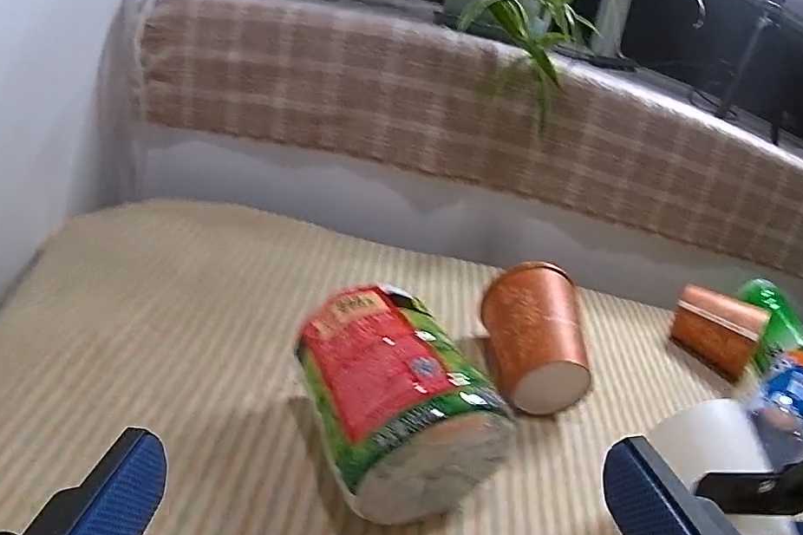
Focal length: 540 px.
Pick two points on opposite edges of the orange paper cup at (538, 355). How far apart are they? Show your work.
Physical size ≈ 10.5 cm
Edge pixels: (521, 262), (549, 416)
Size in the image = √((549 − 521)² + (416 − 262)²) = 157 px
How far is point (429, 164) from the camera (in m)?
0.494
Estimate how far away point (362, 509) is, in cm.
22.1
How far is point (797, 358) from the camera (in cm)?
34.6
